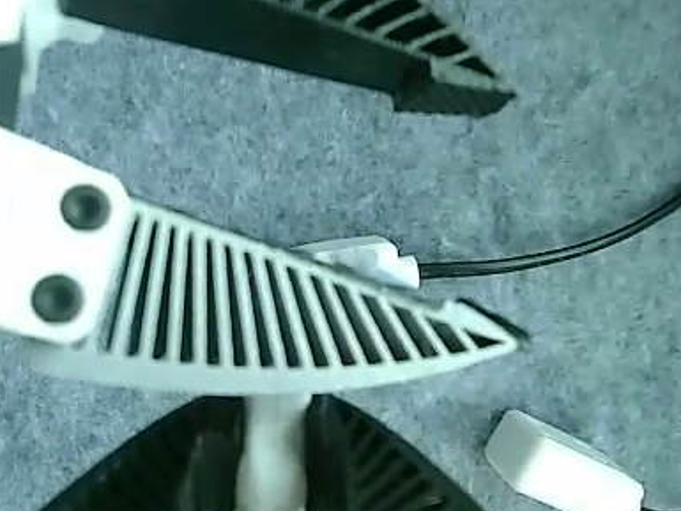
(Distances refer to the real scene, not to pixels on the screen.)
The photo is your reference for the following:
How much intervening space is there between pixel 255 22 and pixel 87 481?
72 millimetres

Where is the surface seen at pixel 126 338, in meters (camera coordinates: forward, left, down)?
(0.106, 0.029, 0.011)

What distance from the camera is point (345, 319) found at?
0.424 ft

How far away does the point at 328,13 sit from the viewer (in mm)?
124

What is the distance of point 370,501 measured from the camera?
103 mm

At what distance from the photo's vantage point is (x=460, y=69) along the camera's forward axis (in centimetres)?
13.3

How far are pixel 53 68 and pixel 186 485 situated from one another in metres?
0.17

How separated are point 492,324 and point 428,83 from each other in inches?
1.73

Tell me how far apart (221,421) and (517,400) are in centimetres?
19.4

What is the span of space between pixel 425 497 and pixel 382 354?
31 millimetres

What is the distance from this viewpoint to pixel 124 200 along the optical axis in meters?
0.10

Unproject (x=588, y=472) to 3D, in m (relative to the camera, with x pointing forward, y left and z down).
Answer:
(0.270, -0.083, 0.073)

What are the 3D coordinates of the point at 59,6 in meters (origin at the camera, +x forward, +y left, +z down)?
(0.119, 0.042, -0.037)

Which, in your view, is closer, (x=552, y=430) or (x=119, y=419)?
(x=119, y=419)

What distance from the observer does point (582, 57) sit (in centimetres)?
28.4

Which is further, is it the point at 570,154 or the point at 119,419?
the point at 570,154

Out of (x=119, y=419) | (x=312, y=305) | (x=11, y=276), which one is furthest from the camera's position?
(x=119, y=419)

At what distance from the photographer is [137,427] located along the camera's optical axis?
0.832 feet

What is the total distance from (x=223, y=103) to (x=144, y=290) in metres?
0.15

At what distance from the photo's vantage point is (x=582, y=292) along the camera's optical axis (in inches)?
11.58

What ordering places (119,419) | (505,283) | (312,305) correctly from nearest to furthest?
(312,305)
(119,419)
(505,283)

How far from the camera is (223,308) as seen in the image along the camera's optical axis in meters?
0.12
